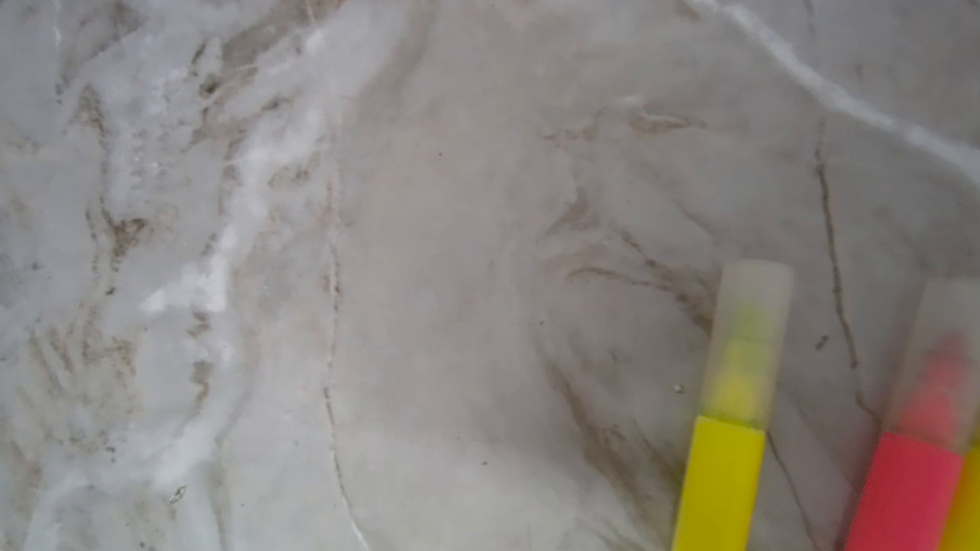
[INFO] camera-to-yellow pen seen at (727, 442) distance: 12.2 centimeters.
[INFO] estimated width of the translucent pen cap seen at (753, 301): 1.7 centimeters.
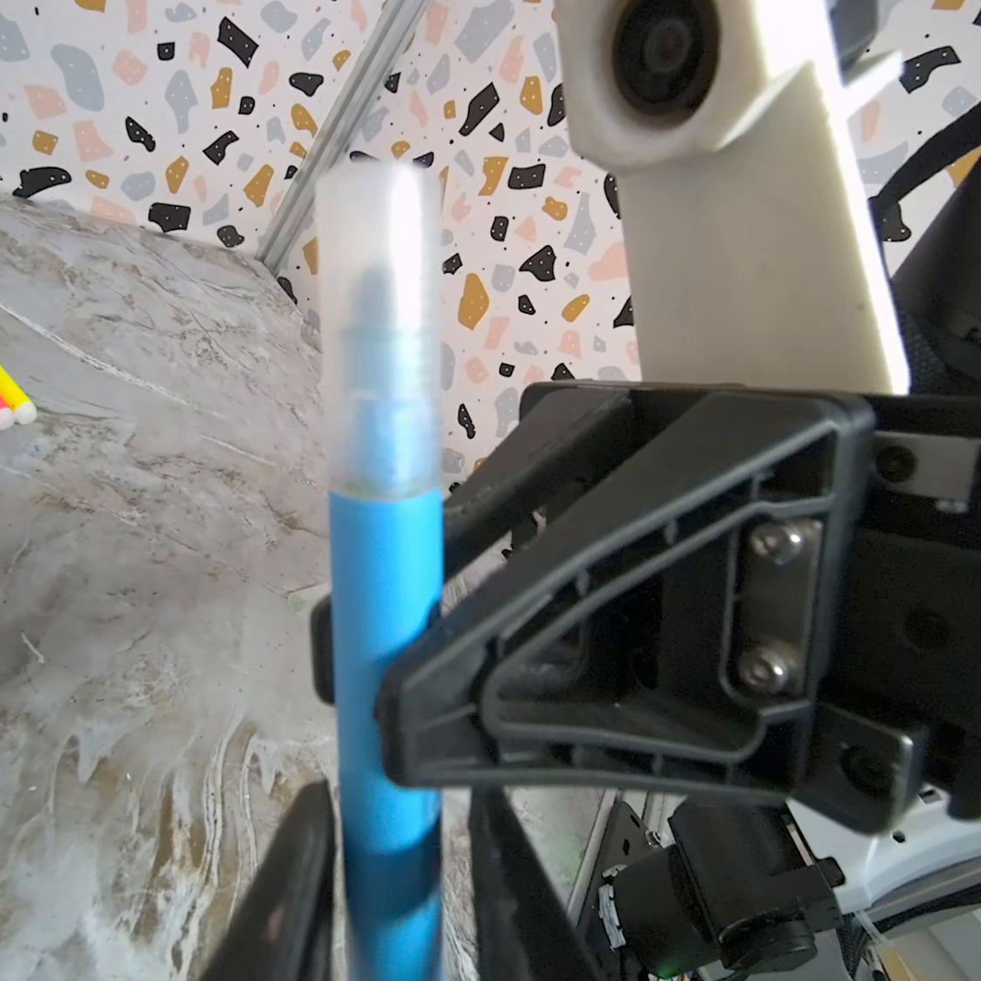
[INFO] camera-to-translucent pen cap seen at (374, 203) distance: 6.6 centimeters.
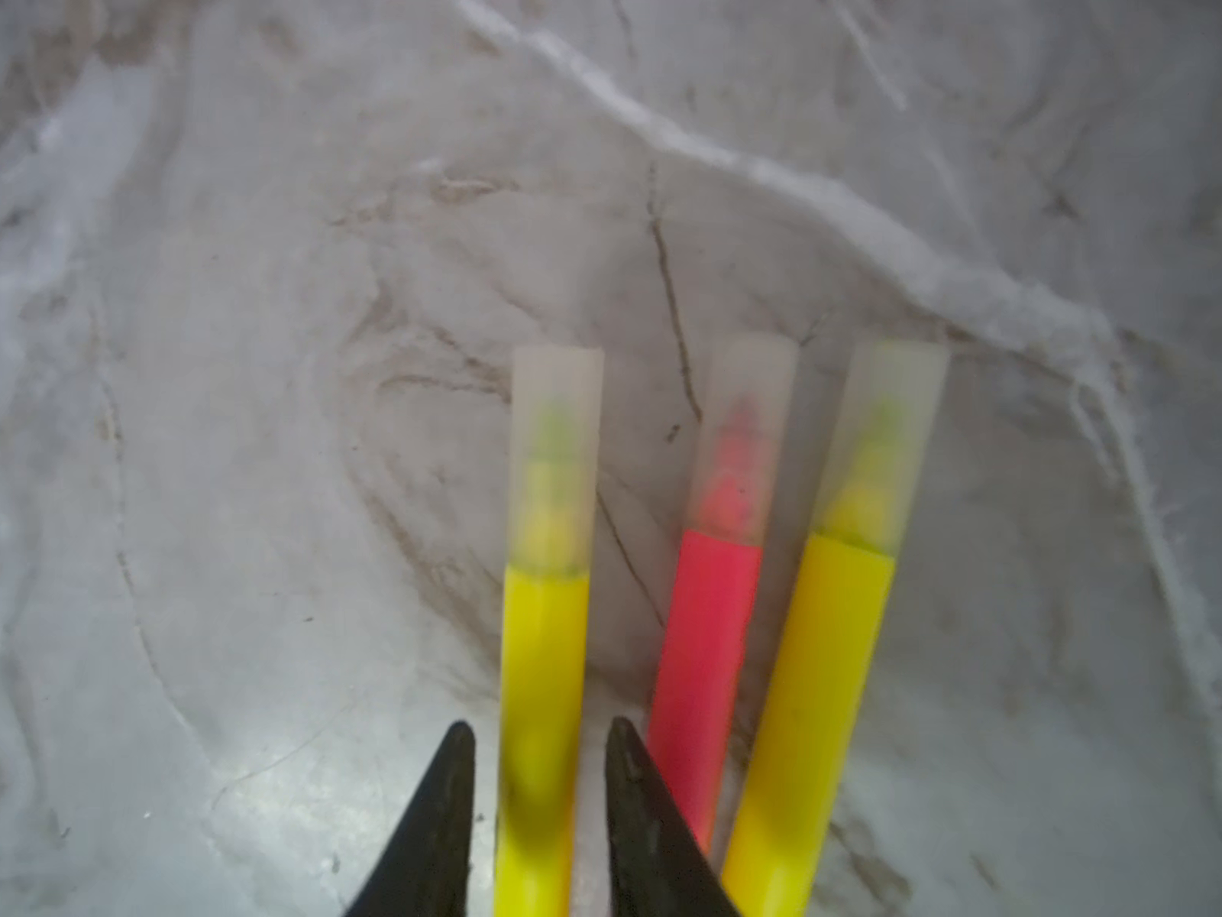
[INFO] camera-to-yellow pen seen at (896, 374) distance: 10.3 centimeters.
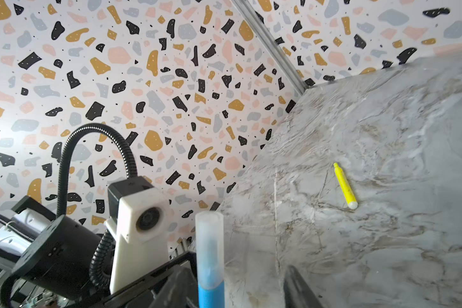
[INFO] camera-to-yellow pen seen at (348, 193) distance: 39.2 centimeters.
